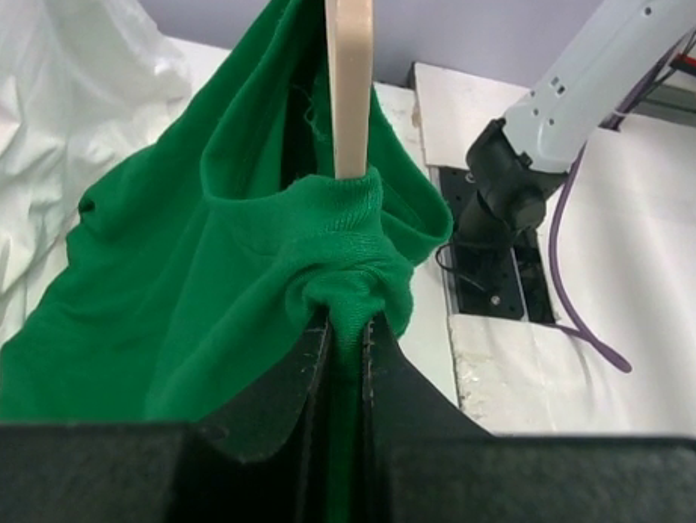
i need the depth for the surface at (681,170)
A) 58cm
B) 84cm
C) 121cm
B

Tell me how far into the scene the surface at (571,348) sits, measured from the camera.
A) 60cm
B) 106cm
A

I'd like the distance from the camera to the surface at (322,339).
A) 46cm
B) 12cm
C) 24cm
B

